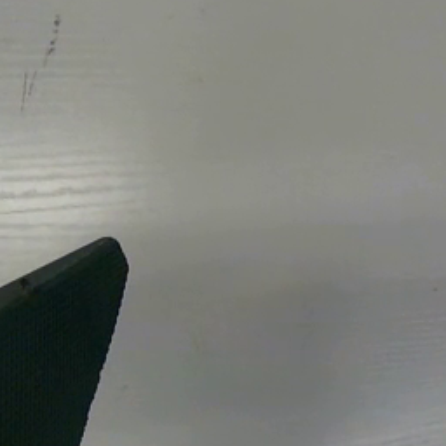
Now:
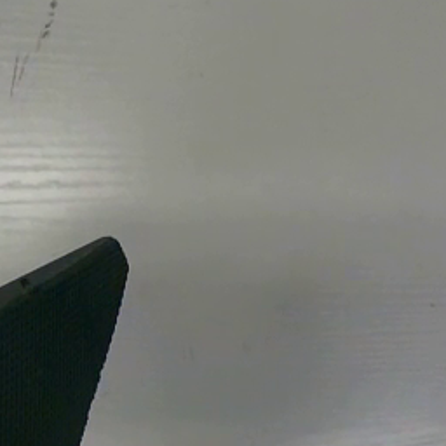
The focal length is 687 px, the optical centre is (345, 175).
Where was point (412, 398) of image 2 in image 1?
[420, 380]
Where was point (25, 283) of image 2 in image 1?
on the gripper
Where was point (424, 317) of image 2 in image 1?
[428, 302]
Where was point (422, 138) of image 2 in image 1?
[417, 129]
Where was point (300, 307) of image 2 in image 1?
[307, 297]
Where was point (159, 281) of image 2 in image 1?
[171, 278]
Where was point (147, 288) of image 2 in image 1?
[160, 285]
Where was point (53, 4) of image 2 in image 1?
[57, 22]
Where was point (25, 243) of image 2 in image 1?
[43, 248]
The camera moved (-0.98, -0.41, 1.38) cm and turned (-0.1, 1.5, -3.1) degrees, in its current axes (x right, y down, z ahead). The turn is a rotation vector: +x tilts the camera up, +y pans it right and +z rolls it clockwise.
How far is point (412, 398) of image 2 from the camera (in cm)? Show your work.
Match in image 1: (420, 380)
Lens distortion: small
With the camera's turn undone = (420, 380) rotated by (0.1, -1.5, 3.1) degrees = (391, 381)
Disparity in x = 391 - 412 = -21 px
Pixels from centre = 391 - 345 = 46 px
Depth = (focal length * move right - pixels from centre * move ahead) / disparity = (687 * (-0.98) - 46 * 1.38) / (-21) = (-673.26 - 63.48) / (-21) = -736.74 / (-21) = 35.1 cm
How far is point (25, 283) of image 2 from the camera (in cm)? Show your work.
Match in image 1: it moves with the camera, so can't triangulate
Depth by eye: about 11.5 cm
